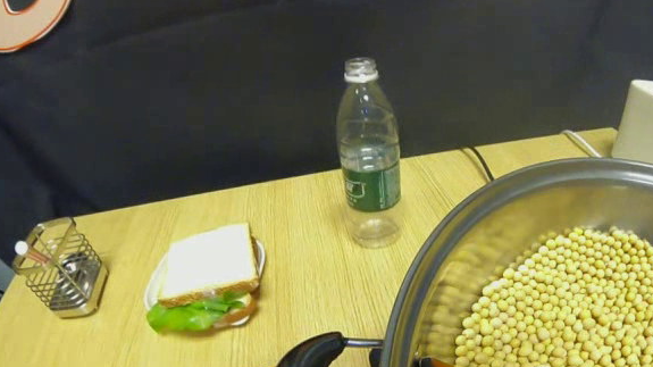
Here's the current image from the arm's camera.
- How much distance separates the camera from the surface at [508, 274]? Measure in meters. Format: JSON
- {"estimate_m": 0.178}
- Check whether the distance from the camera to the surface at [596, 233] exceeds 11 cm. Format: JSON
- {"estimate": true}
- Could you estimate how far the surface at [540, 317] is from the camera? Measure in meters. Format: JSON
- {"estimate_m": 0.152}
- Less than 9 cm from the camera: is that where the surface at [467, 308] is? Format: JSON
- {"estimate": false}
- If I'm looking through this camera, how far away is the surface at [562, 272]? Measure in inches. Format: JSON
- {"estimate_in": 6.7}
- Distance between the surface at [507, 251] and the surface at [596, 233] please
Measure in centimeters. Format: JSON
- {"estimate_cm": 7.4}
